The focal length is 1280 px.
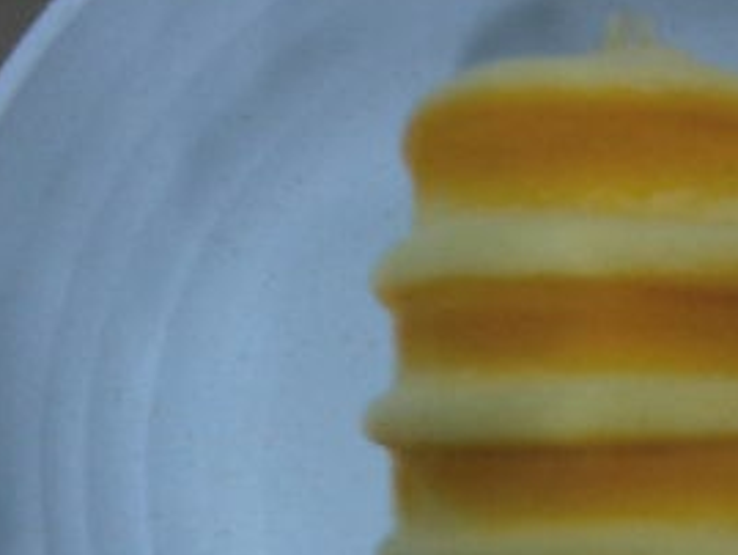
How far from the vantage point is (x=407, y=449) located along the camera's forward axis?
0.14 metres

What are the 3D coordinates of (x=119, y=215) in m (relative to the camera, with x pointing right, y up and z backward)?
(-0.033, 0.008, -0.173)

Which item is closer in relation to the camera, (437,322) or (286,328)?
(437,322)

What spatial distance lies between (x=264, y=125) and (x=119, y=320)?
0.03 meters

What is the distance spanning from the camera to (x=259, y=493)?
7.43 inches

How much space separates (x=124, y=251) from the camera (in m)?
0.18

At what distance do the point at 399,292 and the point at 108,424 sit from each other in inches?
2.30

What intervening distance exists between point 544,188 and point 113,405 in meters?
0.08

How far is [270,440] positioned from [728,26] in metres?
0.09

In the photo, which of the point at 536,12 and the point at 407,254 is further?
the point at 536,12

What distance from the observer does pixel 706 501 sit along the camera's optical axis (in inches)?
5.23

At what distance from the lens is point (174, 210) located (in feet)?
0.58

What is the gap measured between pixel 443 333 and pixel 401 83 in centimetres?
4.8

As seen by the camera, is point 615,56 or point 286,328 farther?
point 286,328

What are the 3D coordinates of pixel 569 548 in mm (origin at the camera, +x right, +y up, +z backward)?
(21, -29, -133)

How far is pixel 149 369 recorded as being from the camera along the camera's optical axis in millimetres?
184

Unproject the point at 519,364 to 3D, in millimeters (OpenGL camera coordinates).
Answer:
(16, -9, -137)

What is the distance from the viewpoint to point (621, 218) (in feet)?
0.44

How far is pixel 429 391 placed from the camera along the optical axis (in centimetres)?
14.2

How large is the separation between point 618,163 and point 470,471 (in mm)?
37

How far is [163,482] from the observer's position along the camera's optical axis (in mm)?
187
